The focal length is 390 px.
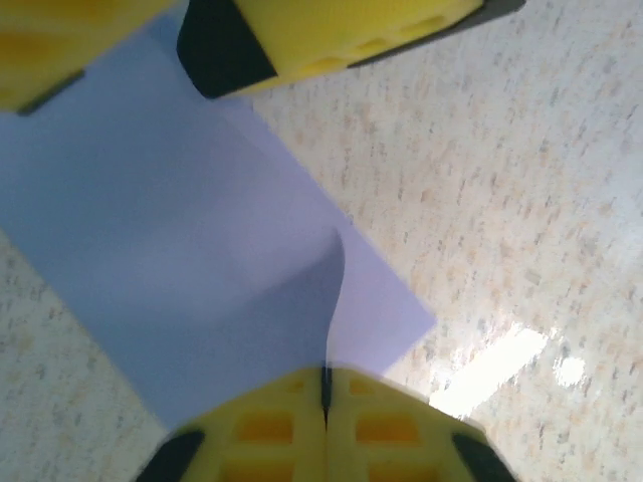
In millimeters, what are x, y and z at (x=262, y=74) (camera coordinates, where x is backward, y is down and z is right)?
(-84, -36, -13)

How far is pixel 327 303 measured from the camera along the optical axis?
0.476ft

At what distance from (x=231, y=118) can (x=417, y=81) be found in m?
0.075

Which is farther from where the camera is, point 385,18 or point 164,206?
point 164,206

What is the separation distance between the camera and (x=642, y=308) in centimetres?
15.1

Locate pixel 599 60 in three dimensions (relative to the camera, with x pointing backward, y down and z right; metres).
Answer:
(-0.161, -0.075, 0.116)

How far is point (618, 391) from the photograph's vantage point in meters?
0.147

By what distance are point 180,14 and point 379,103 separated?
0.281ft

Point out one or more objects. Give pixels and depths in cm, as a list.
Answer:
- paper [200, 241]: 14.5 cm
- table [522, 200]: 15.3 cm

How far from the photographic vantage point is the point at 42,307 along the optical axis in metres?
0.139

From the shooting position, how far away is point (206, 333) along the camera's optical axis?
14.1 centimetres

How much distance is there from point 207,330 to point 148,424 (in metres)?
0.038

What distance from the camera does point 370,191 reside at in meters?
0.150

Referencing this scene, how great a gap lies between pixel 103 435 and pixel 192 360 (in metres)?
0.039

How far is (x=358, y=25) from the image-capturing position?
6.8 centimetres

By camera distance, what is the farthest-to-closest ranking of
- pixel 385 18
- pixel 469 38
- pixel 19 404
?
pixel 469 38 → pixel 19 404 → pixel 385 18

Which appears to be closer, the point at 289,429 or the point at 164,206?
the point at 289,429

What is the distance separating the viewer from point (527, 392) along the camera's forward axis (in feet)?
0.476
